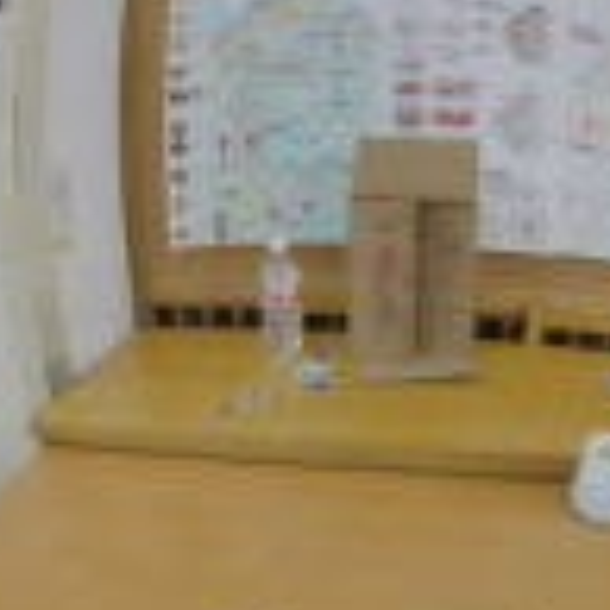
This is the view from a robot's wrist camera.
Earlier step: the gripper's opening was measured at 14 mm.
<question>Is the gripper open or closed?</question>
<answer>The gripper can't be seen in this photo, so I can't tell.</answer>
<question>distance camera pixel column 204, row 279
Measure in m.</question>
<answer>1.286 metres</answer>
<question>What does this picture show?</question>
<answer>A blurry view of a wooden desk with a raised shelf holding a clear plastic bottle, an open cardboard box and a few small flat items, with a printed poster on the wall behind and a white object at the right edge.</answer>
<question>Estimate depth: pixel column 223, row 122. Measure in m.</question>
<answer>1.155 metres</answer>
<question>How far back from the lens is the wooden table at pixel column 267, row 594 in m?</question>
<answer>0.527 metres</answer>
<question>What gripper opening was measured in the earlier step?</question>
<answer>The gripper's opening was measured at 14 mm.</answer>
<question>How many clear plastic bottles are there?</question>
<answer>One bottle.</answer>
